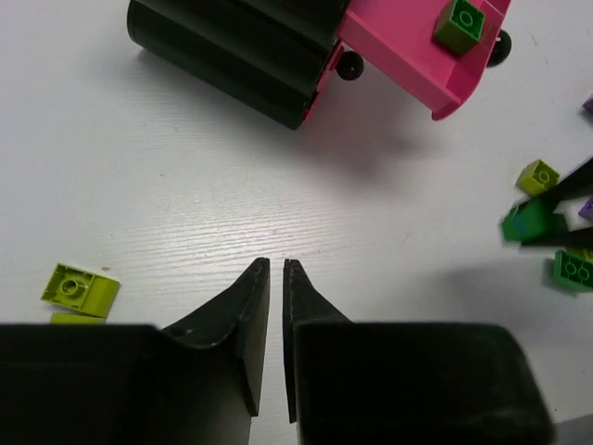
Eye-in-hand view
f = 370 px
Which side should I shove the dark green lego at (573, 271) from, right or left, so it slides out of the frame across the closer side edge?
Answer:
left
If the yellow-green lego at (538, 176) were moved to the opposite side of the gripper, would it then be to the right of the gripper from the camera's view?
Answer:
no
